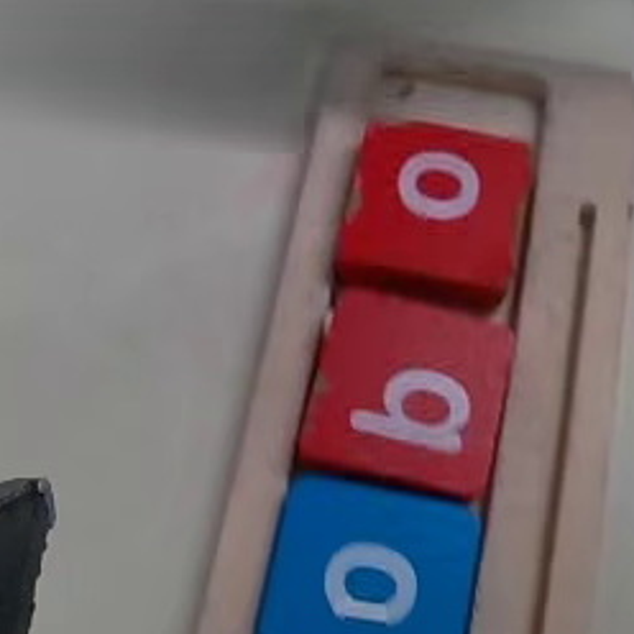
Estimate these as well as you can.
How far into the scene is the red block at (410, 389), counting from the camera (inches)?

6.5

The red block at (410, 389) — how wide is it in reality (inches)?

1.2

